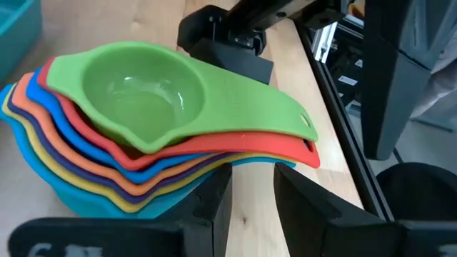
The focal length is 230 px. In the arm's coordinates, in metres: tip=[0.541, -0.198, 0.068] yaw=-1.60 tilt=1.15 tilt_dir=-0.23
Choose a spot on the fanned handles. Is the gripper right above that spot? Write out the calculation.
Fanned handles: at (271, 139)
Spot straight below the gripper: (251, 171)
Offset right in the image ≈ -0.001 m
Offset up in the image ≈ 0.003 m
Image right, in the arm's axes = (cos(yaw), sin(yaw)) = (cos(-1.60), sin(-1.60)) = (-0.029, -1.000)
Image up, in the arm's axes = (-sin(yaw), cos(yaw)) = (1.000, -0.029)
Move = offset right · image right + offset up · image up = -0.001 · (-0.029, -1.000) + 0.003 · (1.000, -0.029) = (0.003, 0.001) m
Goal = tip + move = (0.541, -0.198) + (0.003, 0.001) = (0.544, -0.197) m
Distance to move = √(0.003² + 0.001²) = 0.003 m
Lined up (within 0.02 m)? 0.003 < 0.02, so yes
